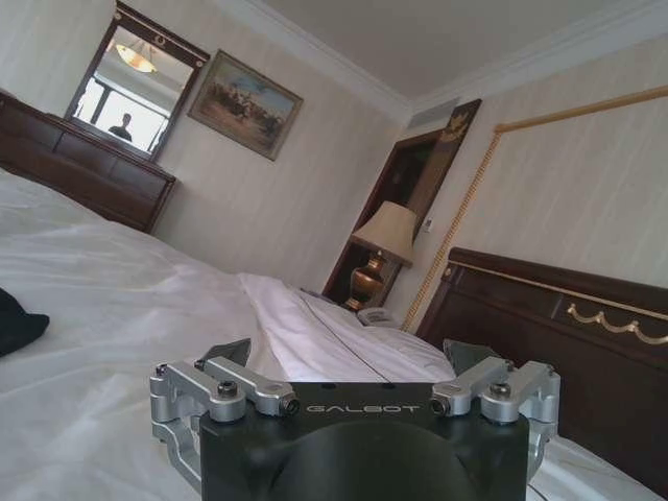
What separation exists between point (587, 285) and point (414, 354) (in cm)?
65.2

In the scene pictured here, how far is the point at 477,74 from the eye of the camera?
2931 millimetres

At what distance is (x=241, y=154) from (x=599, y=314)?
9.576 feet

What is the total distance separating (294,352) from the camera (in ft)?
2.826

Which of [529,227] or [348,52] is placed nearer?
[529,227]

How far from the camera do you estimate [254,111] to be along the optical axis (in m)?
3.491

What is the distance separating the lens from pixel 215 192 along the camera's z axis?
3494 millimetres

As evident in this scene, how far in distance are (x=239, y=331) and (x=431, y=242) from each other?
1888mm

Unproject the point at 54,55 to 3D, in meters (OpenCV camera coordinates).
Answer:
(-2.042, -1.473, 3.012)

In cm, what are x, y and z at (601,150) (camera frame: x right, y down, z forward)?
(113.1, -42.8, 168.6)

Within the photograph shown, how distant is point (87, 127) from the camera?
122.70 inches

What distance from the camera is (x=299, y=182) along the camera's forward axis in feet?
12.115

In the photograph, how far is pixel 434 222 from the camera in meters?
2.637

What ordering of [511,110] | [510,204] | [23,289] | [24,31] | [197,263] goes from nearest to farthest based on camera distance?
[23,289] → [197,263] → [510,204] → [511,110] → [24,31]

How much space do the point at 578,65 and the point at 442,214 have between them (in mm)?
1048

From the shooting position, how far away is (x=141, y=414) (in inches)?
15.89

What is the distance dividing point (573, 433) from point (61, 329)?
143.5 cm

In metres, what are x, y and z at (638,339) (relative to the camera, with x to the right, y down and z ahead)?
(0.933, 0.260, 1.227)

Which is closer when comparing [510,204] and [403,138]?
[510,204]

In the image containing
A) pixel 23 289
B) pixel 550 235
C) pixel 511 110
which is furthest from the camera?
pixel 511 110

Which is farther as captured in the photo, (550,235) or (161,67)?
(161,67)

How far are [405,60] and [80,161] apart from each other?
98.53 inches

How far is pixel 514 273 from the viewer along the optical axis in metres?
1.753
